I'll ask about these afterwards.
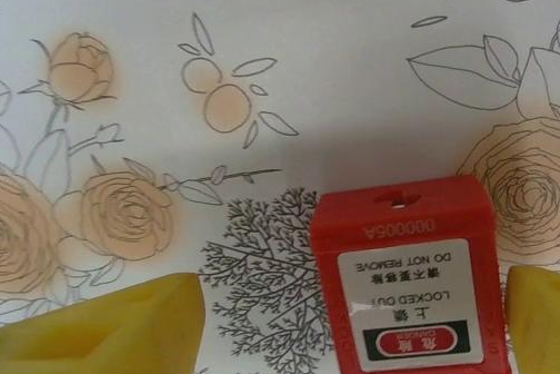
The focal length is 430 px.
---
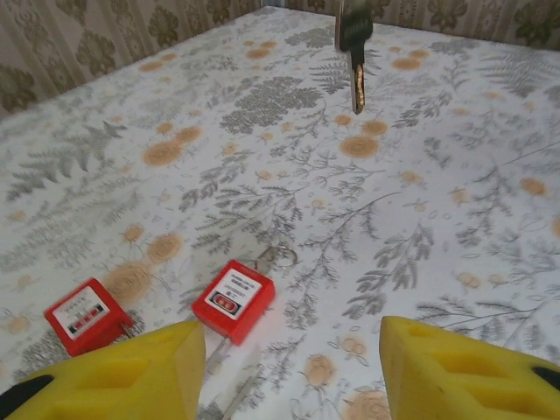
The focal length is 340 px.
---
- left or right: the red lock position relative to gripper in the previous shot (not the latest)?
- right
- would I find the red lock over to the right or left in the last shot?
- left
